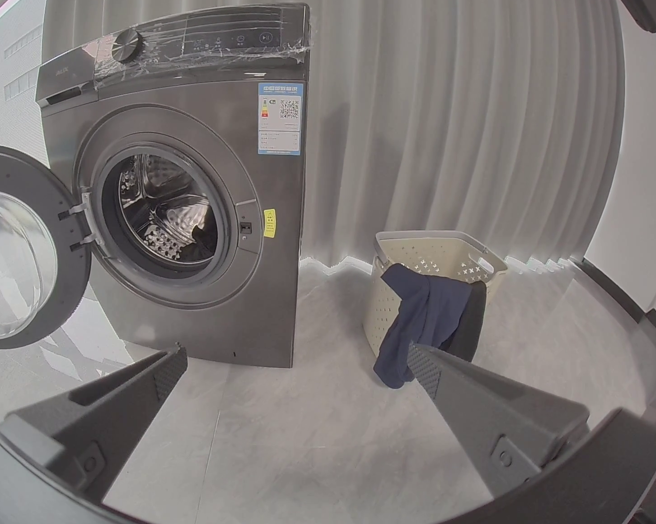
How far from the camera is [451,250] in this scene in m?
0.82

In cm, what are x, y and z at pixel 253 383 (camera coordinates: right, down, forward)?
(-20.5, 35.8, 62.6)

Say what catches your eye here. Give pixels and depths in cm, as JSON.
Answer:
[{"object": "steel drum", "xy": [162, 214], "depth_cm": 67.2}]

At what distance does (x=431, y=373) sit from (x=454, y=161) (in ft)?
3.65

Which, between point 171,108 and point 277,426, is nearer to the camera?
point 171,108

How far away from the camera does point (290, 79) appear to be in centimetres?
27.5

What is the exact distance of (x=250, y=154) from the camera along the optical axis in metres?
0.33

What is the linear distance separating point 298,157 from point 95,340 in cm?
92.0

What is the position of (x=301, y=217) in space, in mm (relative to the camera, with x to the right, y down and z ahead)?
(-46, -78, 404)

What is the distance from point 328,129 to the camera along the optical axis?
0.82m

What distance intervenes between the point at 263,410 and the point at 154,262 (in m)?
0.48

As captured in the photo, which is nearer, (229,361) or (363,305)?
(229,361)

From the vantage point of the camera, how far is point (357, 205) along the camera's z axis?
1.05 m

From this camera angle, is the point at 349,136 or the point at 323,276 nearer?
the point at 349,136

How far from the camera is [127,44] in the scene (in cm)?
18.3

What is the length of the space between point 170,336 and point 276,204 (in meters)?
0.52

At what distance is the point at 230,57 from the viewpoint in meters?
0.24

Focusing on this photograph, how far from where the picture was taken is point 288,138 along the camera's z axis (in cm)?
32.4
